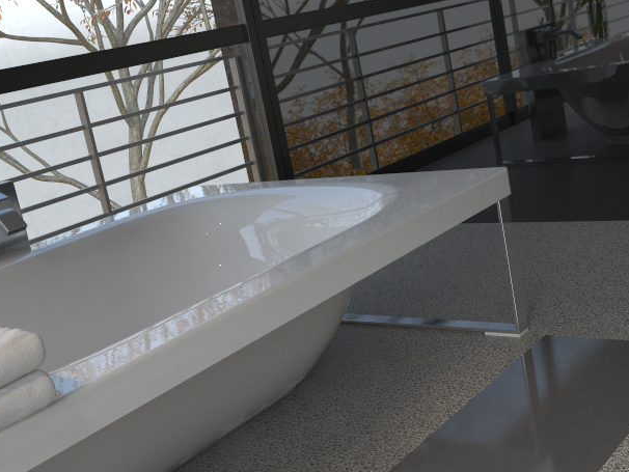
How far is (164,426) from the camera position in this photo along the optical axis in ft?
6.70

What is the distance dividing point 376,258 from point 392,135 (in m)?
2.22

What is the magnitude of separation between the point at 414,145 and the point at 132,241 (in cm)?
169

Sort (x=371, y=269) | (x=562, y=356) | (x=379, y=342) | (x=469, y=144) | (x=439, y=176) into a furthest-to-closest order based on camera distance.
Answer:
(x=469, y=144)
(x=379, y=342)
(x=439, y=176)
(x=562, y=356)
(x=371, y=269)

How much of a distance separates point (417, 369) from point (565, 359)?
1.34 feet

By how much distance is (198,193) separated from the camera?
333 cm

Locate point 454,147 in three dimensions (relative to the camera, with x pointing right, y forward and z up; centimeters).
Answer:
(63, 415, 40)

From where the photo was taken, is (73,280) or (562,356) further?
(73,280)

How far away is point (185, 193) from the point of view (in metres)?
3.39

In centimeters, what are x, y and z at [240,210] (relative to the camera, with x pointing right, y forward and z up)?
(-25, 312, 9)

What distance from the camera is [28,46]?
17.1 feet

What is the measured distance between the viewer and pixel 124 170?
222 inches

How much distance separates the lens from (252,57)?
4.63 m

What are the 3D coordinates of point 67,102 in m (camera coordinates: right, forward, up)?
(-1.46, 5.40, 0.79)

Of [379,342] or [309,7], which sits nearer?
[379,342]

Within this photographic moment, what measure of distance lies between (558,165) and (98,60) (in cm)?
200

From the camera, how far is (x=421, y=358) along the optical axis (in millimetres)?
2737

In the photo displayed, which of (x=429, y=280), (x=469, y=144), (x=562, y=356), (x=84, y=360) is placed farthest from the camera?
(x=469, y=144)

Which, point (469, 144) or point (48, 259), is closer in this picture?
point (48, 259)

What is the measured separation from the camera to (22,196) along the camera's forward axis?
16.6 feet

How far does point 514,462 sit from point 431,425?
292 millimetres

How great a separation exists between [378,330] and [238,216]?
607mm

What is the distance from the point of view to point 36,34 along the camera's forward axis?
5.29m
